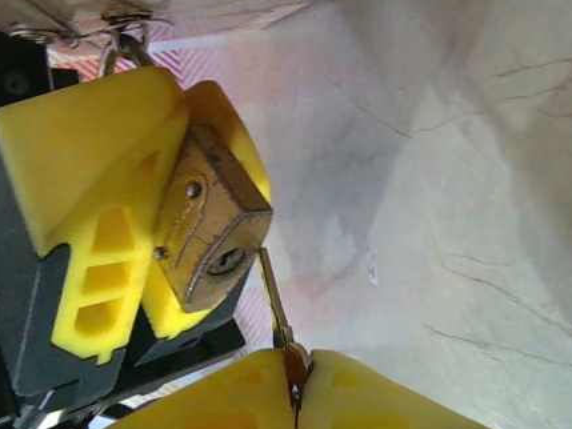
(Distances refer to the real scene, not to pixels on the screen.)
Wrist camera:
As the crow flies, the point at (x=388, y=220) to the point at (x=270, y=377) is 3.0 inches.
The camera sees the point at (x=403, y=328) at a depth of 6.0 inches.
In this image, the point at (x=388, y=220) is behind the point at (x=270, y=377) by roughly 2.6 inches.
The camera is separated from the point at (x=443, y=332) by 5.1 inches.
